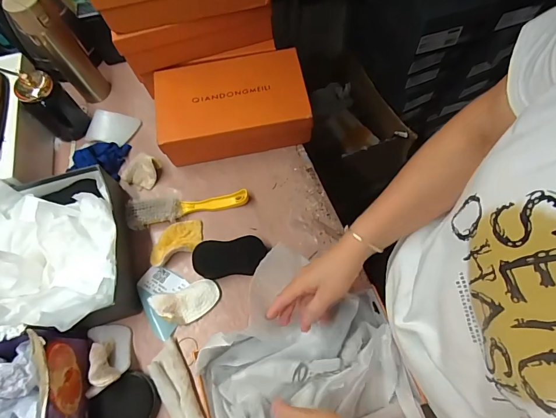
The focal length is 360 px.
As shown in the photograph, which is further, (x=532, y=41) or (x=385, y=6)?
(x=385, y=6)

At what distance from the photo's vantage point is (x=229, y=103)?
2.223 ft

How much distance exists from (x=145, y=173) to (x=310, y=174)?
1.078 ft

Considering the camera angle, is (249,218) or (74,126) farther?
(74,126)

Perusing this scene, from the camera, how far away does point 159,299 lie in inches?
23.80

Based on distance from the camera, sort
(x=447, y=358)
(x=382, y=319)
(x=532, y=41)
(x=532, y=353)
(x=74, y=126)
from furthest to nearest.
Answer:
(x=74, y=126)
(x=382, y=319)
(x=447, y=358)
(x=532, y=41)
(x=532, y=353)

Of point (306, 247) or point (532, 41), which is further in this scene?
point (306, 247)

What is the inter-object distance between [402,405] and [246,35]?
668mm

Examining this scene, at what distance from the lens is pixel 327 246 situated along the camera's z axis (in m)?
0.65

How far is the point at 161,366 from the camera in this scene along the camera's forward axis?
58.8cm

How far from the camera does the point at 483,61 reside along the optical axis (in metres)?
0.96

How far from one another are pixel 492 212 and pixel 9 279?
629mm

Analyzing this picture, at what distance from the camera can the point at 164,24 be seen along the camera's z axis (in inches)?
24.63

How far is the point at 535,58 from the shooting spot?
0.942 ft

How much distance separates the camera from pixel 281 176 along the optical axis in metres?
0.71

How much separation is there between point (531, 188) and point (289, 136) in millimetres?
503

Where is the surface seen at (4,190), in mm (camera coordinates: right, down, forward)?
(-472, -33, 624)

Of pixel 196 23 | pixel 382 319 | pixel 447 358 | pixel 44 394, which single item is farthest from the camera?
pixel 196 23

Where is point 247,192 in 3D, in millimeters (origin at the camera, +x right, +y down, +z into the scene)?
(-58, -30, 682)

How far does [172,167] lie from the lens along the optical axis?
736 mm

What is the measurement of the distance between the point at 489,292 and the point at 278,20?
3.729ft

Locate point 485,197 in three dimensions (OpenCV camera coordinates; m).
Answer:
(0.158, -0.009, 0.274)

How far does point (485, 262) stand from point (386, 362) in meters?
0.30
